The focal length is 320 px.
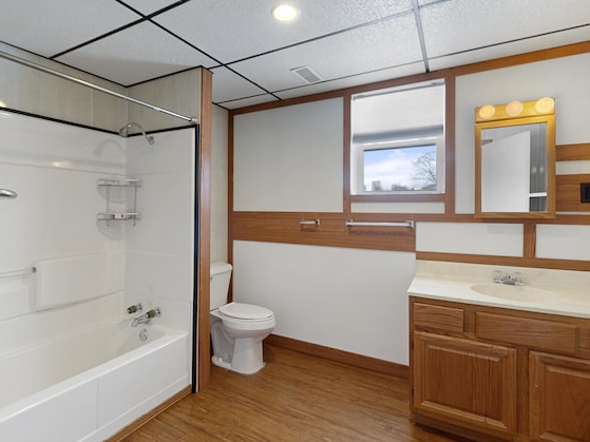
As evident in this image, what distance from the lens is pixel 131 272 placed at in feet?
8.36

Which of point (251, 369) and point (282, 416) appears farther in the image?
point (251, 369)

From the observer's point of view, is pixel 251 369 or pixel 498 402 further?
pixel 251 369

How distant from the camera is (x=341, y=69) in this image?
2.34m

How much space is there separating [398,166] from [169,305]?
207cm

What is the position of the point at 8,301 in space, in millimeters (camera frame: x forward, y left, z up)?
(1891, 1730, -485)

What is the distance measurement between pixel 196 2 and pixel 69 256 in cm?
183

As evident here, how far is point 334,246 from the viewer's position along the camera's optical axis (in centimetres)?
281

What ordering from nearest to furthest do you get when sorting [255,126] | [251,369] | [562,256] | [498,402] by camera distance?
[498,402]
[562,256]
[251,369]
[255,126]

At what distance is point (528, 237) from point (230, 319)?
7.07 feet

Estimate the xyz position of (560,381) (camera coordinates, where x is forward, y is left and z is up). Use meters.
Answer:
(1.65, -1.30, -0.79)

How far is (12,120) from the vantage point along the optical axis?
1.91 meters

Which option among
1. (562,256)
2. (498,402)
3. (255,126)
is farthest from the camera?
(255,126)

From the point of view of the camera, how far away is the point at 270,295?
10.2 ft

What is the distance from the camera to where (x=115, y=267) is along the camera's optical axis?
252 centimetres

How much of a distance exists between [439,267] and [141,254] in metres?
2.25

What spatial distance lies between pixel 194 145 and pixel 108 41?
30.4 inches

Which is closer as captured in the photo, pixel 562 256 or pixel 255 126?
pixel 562 256

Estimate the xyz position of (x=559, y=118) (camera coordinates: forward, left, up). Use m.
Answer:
(2.09, -1.64, 0.64)

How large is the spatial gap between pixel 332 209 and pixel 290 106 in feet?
3.42

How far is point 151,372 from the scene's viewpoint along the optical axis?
1997 millimetres

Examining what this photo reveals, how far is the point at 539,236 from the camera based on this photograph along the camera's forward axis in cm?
214

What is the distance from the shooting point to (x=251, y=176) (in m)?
3.21
